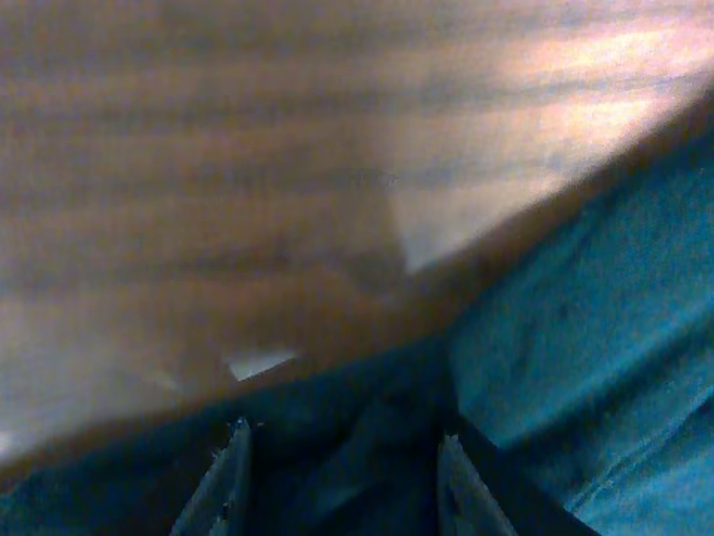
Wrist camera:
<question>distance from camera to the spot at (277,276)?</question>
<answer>Relative to the camera, the spot at (277,276) sits at a depth of 3.5 in.</answer>
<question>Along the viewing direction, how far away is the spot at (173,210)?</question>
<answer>From the viewpoint of this photo, the spot at (173,210) is 3.2 in away.</answer>
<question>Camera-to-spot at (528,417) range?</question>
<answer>The distance between the lens and the spot at (528,417) is 4.0 in.</answer>
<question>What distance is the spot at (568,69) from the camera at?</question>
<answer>The camera sees the spot at (568,69) at a depth of 3.5 in.</answer>
